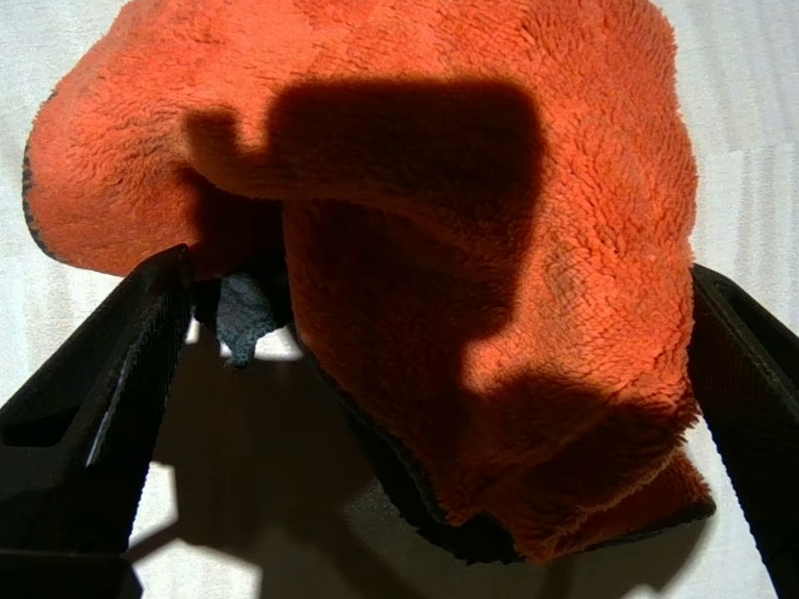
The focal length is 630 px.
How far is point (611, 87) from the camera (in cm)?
10.3
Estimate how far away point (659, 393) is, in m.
0.11
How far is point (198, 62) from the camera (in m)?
0.10
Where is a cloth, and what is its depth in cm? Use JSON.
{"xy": [432, 87], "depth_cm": 10.1}
